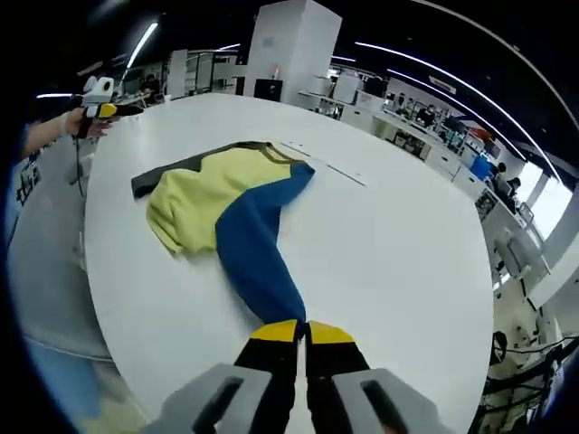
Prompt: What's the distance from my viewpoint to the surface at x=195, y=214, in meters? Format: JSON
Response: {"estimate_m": 0.250}

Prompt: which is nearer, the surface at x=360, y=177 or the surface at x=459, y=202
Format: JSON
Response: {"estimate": "surface at x=360, y=177"}

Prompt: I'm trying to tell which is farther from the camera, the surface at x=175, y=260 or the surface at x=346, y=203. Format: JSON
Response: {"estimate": "surface at x=346, y=203"}

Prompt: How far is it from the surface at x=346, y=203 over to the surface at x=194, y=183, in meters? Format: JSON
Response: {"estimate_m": 0.278}

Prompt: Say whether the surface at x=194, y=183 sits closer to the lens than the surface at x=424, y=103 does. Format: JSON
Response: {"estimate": true}

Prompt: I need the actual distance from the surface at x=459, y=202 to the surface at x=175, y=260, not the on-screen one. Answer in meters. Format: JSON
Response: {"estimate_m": 0.893}

